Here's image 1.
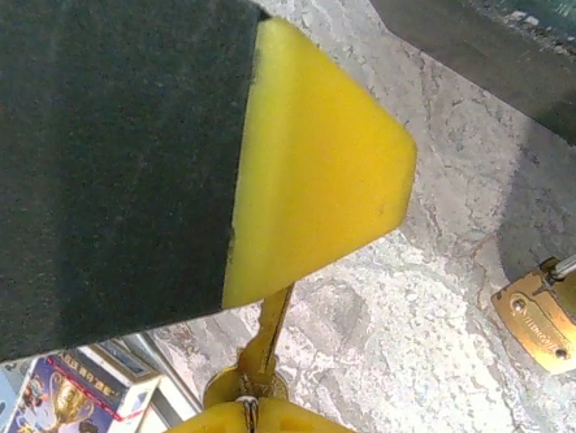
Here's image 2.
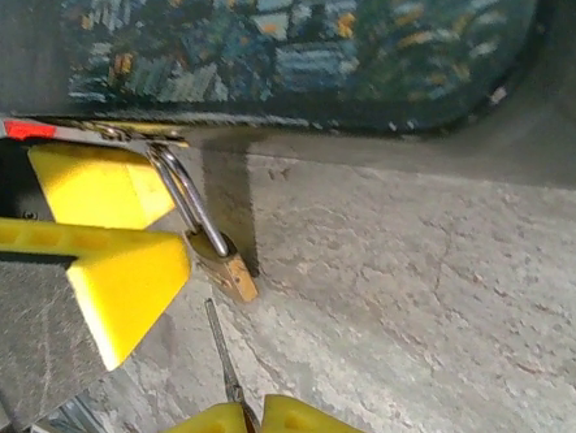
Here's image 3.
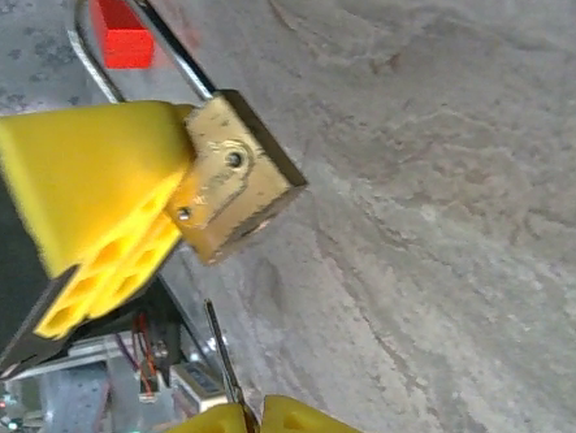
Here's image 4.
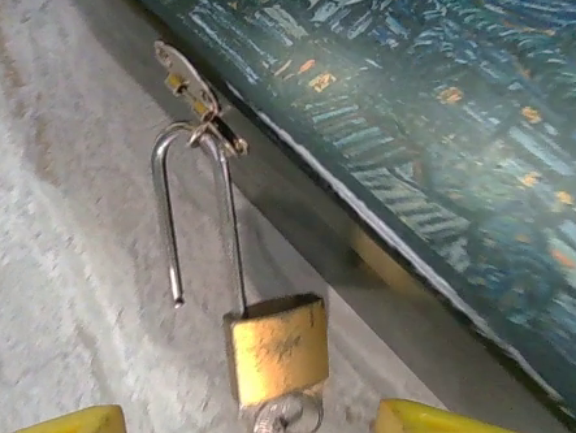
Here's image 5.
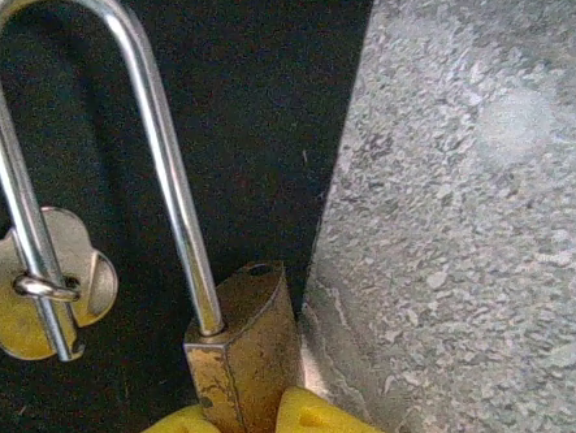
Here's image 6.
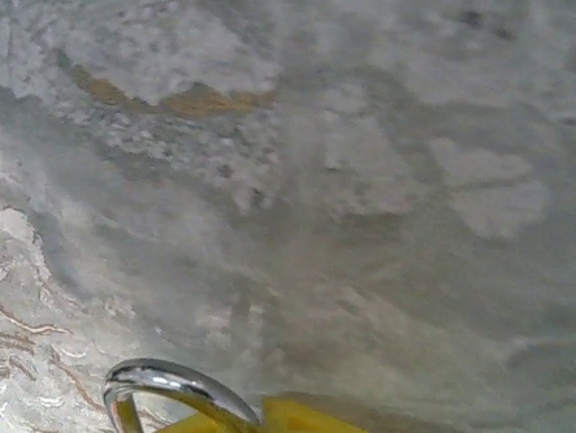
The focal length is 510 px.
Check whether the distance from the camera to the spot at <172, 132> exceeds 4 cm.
yes
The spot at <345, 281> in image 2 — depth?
That's 18.0 cm.
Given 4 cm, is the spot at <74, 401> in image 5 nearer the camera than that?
no
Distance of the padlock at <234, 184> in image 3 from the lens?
9.2 cm, roughly.
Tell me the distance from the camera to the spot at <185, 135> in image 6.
Around 8.2 cm.
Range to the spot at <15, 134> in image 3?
Looks like 8.3 cm.
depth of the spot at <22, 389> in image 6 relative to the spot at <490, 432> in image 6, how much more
Depth difference is 4.1 cm.
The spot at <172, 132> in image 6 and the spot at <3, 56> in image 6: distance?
It comes to 3.7 cm.
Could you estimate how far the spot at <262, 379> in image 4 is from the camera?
Approximately 13.9 cm.
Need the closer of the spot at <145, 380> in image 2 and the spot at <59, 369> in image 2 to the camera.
Closer: the spot at <59, 369> in image 2
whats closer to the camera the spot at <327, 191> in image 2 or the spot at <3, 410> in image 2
The spot at <3, 410> in image 2 is nearer.
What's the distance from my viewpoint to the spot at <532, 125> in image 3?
It's about 9.9 cm away.
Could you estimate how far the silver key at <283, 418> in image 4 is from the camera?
Looks like 15.6 cm.
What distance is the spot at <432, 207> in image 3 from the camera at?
Depth: 12.5 cm.
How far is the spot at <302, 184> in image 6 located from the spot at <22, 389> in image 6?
It comes to 9.8 cm.
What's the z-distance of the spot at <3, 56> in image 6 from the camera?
Depth: 8.9 cm.
